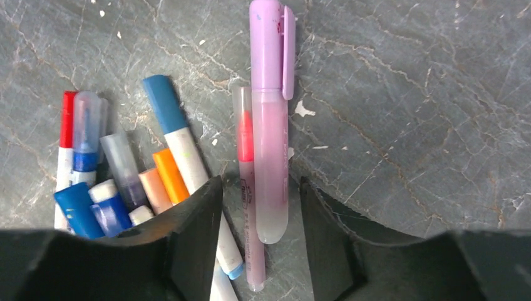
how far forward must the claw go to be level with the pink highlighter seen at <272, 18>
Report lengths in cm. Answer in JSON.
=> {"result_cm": 3.8}
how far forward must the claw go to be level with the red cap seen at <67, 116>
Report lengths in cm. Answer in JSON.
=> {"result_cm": 2.3}
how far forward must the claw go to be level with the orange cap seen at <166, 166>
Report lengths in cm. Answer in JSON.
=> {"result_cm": 0.6}
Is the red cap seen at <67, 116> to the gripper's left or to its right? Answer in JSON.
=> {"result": "left"}
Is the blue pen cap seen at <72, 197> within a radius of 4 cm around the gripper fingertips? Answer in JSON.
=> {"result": false}
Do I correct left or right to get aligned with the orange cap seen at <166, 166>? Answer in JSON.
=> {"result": "left"}
